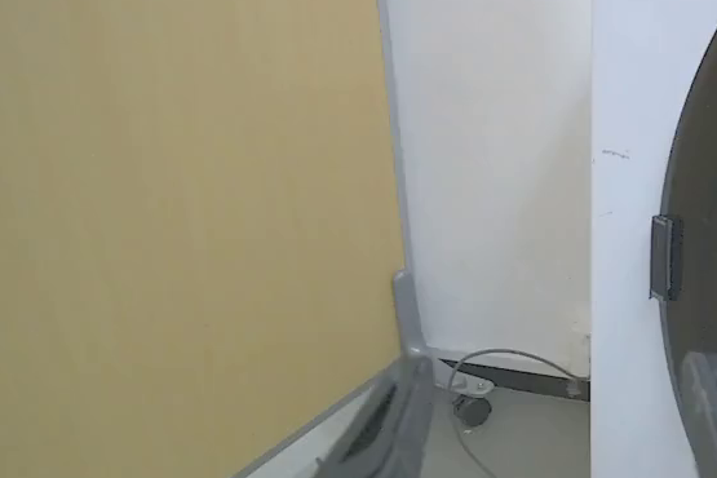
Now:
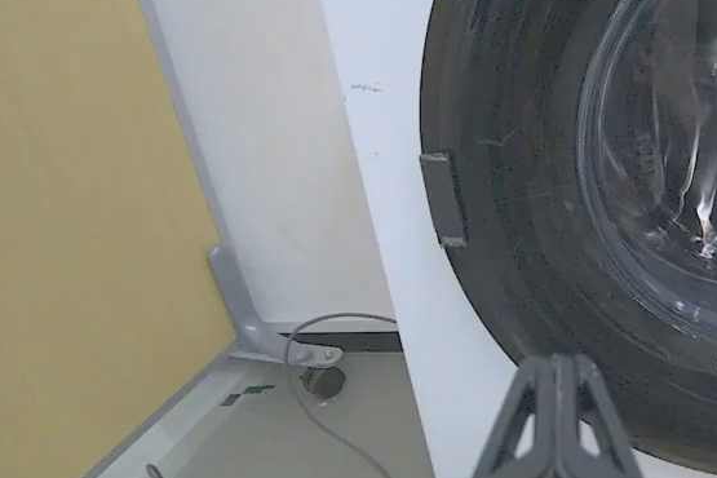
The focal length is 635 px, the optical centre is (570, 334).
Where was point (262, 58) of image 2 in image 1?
[475, 113]
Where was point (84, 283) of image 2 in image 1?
[295, 288]
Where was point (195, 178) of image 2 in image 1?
[396, 210]
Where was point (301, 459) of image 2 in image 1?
out of view
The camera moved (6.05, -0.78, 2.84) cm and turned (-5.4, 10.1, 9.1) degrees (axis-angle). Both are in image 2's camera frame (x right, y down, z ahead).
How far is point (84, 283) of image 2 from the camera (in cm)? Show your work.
In image 1: (295, 288)
Lens distortion: too large to triangulate
Depth ≈ 83.0 cm
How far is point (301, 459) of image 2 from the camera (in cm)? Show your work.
In image 1: out of view, so can't triangulate
Depth ≈ 95.2 cm
